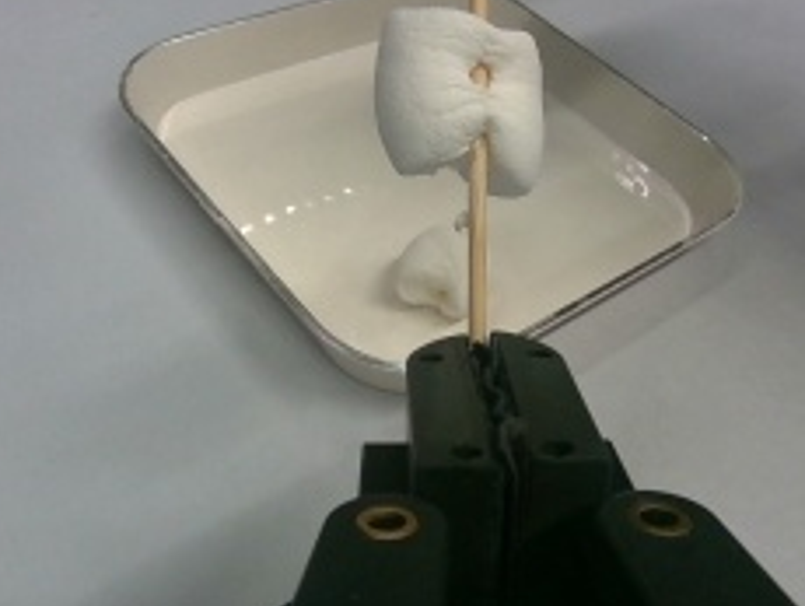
**Give your best guess for how wide the white marshmallow at (439, 110) is. Report lengths in inches. Leave out the unit.**
1.2

**How long would a straight line from the tray at (250, 96) to the white marshmallow at (439, 110) be? Report lengths in inches. Leave out the unit.**
5.8

**Which is nearest the camera out of the tray and the white marshmallow at (439, 110)?**
white marshmallow

